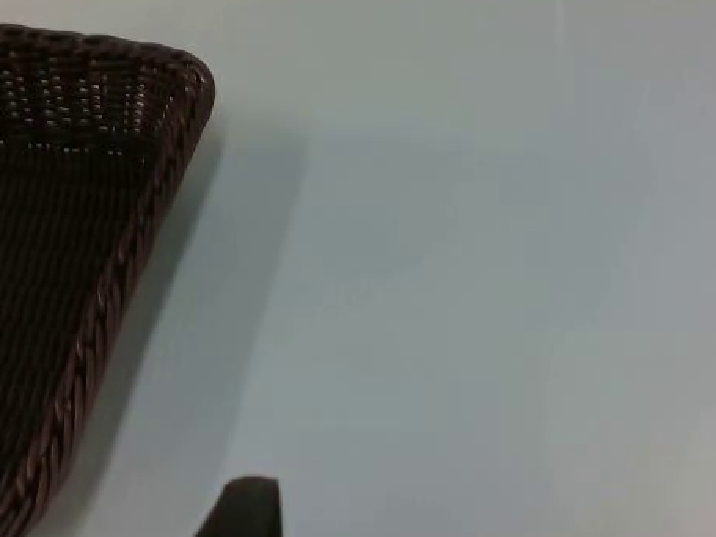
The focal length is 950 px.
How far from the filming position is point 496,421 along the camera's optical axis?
0.442 metres

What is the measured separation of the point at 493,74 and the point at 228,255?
0.725 feet

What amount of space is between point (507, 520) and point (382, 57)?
0.331 metres

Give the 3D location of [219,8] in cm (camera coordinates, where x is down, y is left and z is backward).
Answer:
(-17.9, 9.6, -66.2)

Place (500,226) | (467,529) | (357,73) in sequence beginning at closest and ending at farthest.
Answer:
(467,529) < (500,226) < (357,73)

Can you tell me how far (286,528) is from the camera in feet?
1.328

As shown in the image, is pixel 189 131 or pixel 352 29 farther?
pixel 352 29

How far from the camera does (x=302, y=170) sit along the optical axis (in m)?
0.554

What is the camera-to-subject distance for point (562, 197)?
1.777 ft

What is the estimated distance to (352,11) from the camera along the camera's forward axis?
0.660 metres

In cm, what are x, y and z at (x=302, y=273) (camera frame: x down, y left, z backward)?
(0.3, 2.9, -50.2)

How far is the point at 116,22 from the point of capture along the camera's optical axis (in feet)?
2.130

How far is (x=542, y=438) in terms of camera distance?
0.436 metres

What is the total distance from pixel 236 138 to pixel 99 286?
0.665 feet

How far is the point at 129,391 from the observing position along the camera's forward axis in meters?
0.452

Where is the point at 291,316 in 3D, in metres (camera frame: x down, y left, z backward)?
(0.024, 0.034, -0.483)

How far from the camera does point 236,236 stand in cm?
51.9

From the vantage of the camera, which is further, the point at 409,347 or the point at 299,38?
the point at 299,38

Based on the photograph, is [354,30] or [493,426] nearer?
[493,426]

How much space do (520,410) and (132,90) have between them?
0.269 meters

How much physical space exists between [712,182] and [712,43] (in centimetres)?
13.4

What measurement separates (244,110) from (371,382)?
216mm

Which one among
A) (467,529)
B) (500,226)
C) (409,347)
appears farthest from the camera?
(500,226)
